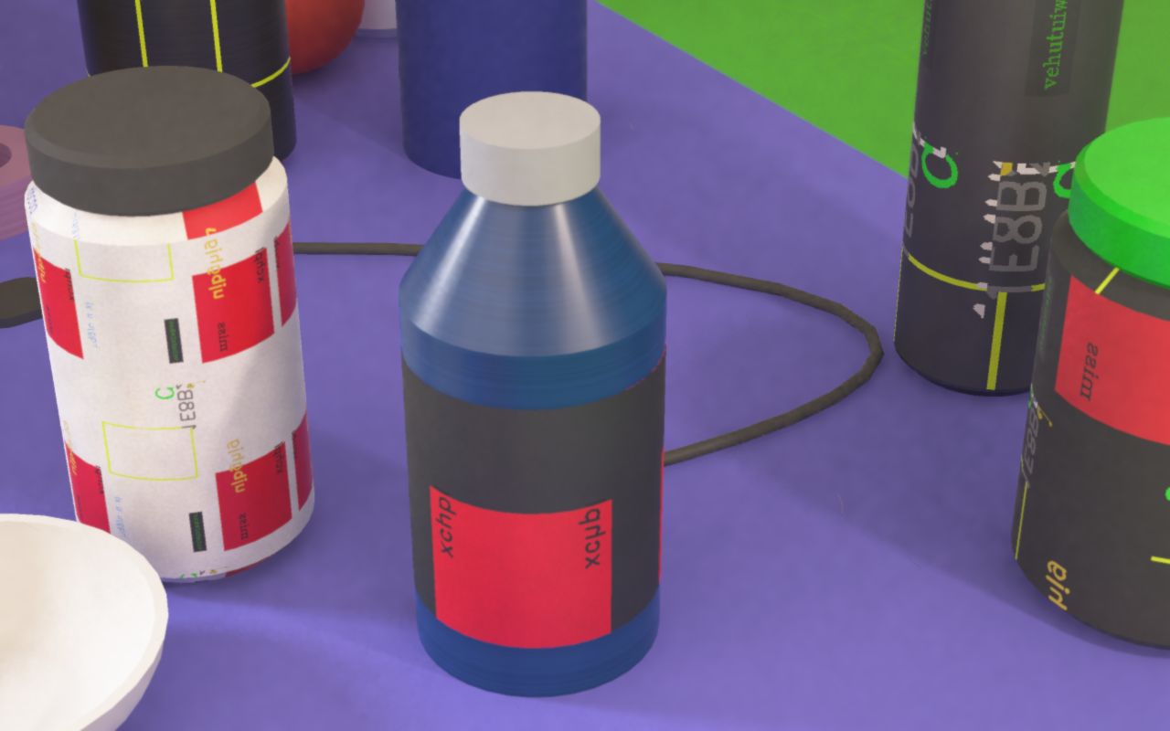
What's the camera's distance to point (97, 655)?
A) 23 centimetres B) 46 centimetres

B)

Could you estimate how far point (479, 460) is from the camera?
A) 69 centimetres B) 43 centimetres

B)

Depth reading at the jar at pixel (172, 315)?
A) 45 centimetres B) 23 centimetres

A)

